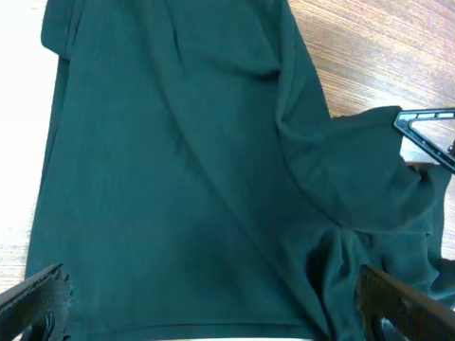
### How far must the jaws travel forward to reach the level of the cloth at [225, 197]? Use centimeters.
19.4 centimeters ahead.

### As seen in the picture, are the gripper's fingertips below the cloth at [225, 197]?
Yes.

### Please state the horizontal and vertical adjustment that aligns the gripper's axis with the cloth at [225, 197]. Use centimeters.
You'd move 1.0 centimeters to the right and 8.7 centimeters down.

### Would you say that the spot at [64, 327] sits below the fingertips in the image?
Yes.

